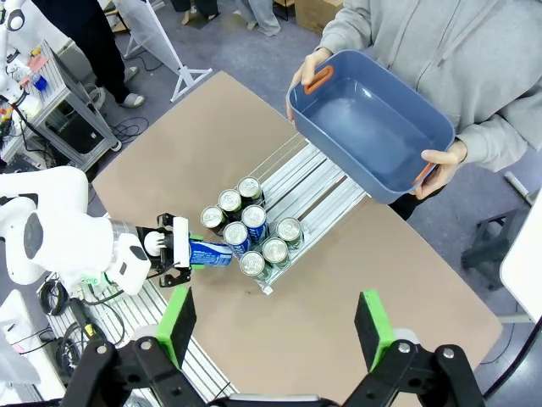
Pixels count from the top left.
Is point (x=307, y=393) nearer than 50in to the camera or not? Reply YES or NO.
YES
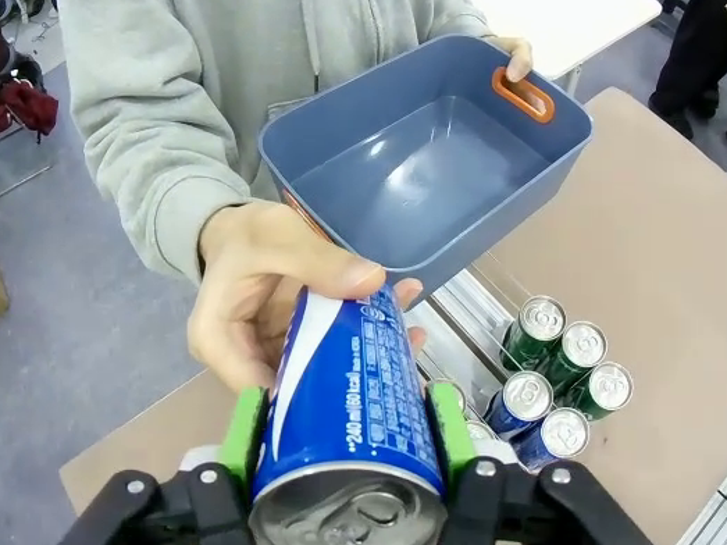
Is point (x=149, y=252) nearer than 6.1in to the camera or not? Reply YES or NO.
NO
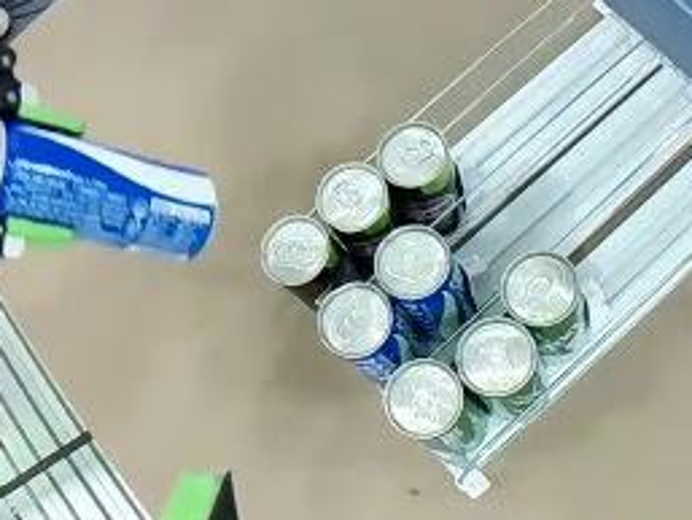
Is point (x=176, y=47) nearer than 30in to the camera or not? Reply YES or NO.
NO
